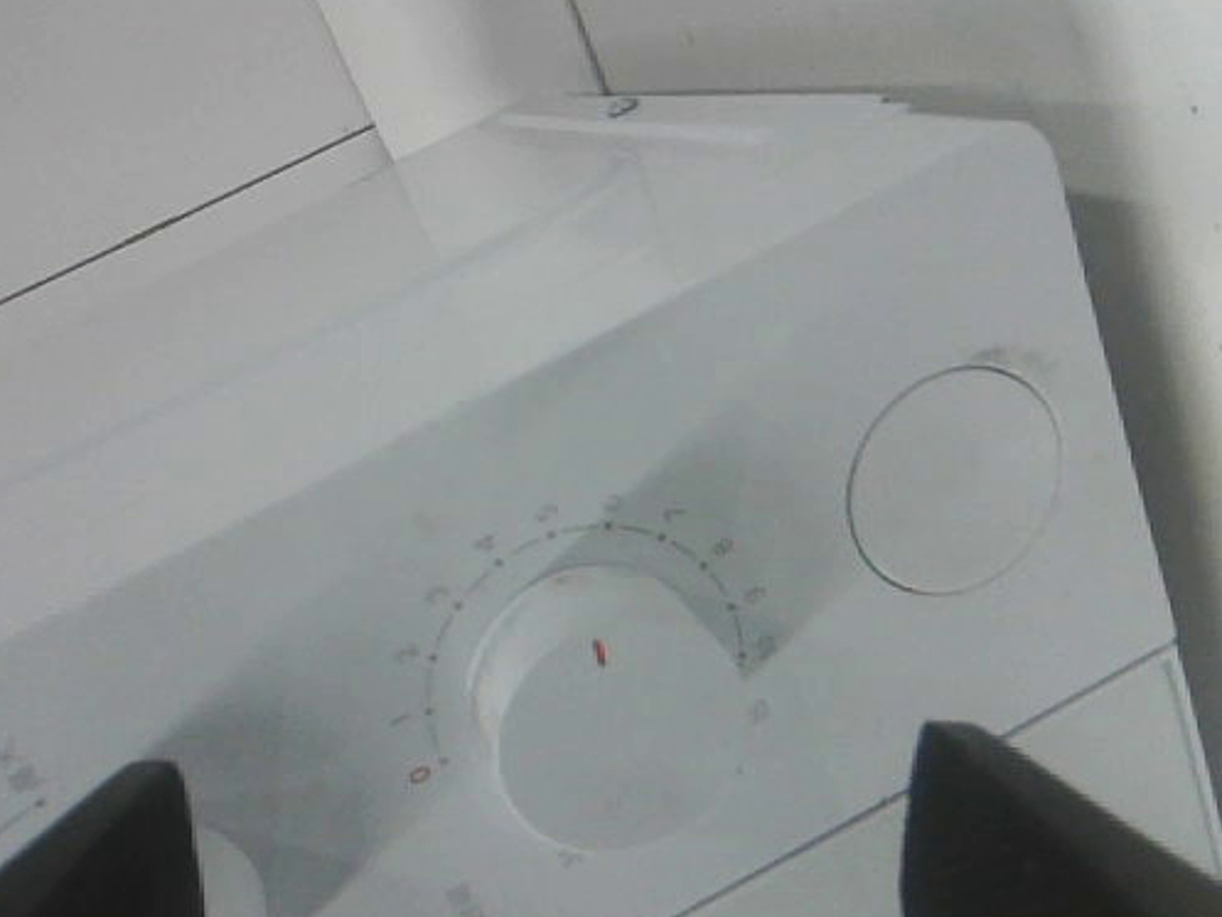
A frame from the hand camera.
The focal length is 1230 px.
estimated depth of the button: 18.3 centimeters
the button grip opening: 3.5 centimeters
